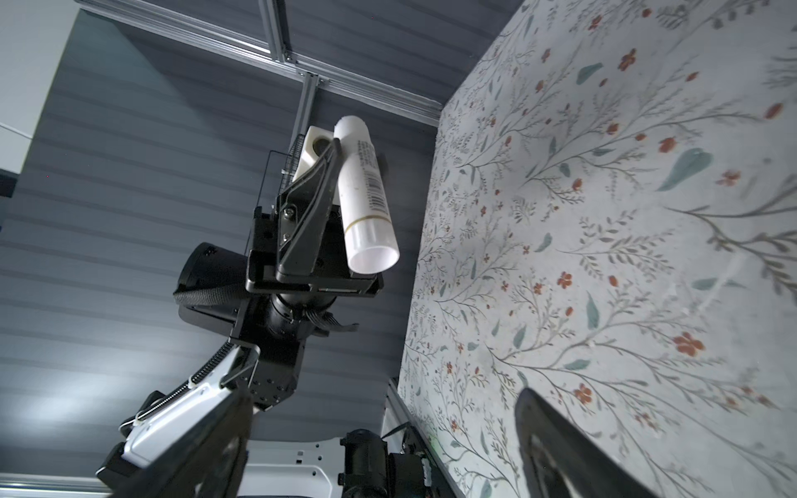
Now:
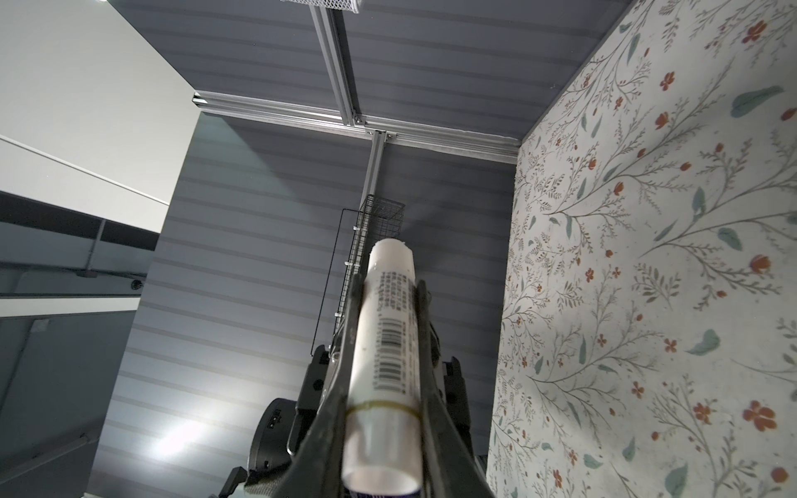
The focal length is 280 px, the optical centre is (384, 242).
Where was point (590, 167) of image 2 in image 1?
[492, 125]
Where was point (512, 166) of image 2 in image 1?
[434, 128]
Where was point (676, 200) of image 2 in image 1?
[540, 146]
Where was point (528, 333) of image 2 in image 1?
[437, 267]
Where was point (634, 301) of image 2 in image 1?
[508, 224]
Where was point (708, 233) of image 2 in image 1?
[555, 168]
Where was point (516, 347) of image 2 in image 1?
[427, 281]
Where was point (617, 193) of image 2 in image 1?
[506, 145]
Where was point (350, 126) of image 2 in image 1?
[279, 62]
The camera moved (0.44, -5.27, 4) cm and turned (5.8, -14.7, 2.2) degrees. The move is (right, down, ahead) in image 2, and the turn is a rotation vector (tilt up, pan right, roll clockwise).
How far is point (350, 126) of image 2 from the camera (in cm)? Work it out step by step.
In image 1: (279, 62)
Lens distortion: small, but non-square pixels can throw off triangulation
Estimated depth ~ 79.2 cm
